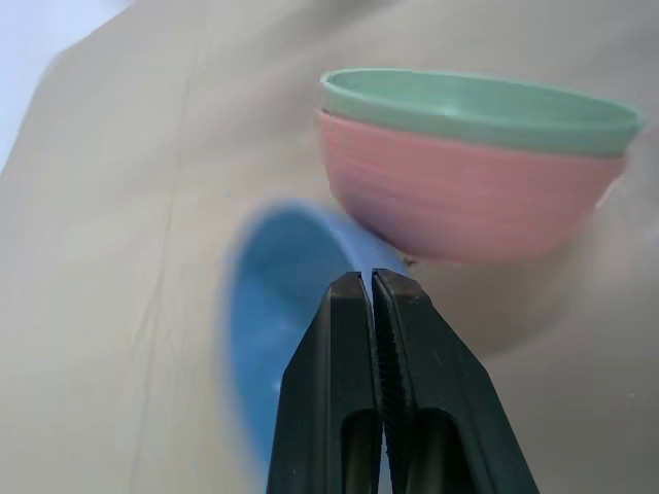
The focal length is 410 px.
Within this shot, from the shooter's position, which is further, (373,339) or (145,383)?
(145,383)

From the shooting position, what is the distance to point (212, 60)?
45.0 cm

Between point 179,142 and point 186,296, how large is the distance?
0.181m

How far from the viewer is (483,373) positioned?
2.51 inches

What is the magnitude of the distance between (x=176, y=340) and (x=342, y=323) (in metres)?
0.270

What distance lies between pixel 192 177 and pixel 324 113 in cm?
27.4

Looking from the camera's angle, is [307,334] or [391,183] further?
[391,183]

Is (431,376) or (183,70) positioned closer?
(431,376)

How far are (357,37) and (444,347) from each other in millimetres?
340

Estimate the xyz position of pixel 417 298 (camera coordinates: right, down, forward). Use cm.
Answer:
(1.7, 1.0, 7.7)

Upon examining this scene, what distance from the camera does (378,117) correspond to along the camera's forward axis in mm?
122

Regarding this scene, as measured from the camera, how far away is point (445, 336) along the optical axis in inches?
2.71

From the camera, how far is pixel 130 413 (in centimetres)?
30.4

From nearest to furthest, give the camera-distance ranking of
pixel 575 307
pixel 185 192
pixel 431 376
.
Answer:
pixel 431 376 → pixel 575 307 → pixel 185 192

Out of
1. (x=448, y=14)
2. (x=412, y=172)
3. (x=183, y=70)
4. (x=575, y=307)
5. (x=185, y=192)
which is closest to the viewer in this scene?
(x=412, y=172)

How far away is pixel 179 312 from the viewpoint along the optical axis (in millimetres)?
318

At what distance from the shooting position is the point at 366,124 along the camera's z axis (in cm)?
12.4

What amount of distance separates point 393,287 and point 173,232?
12.60 inches

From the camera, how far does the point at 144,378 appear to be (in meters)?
0.310

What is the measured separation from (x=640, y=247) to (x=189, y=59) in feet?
1.578

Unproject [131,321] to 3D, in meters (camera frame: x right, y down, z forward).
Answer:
(-0.169, 0.062, 0.344)

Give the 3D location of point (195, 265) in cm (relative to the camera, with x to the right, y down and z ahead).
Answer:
(-10.9, 1.3, 33.0)

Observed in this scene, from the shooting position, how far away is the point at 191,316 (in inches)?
12.20
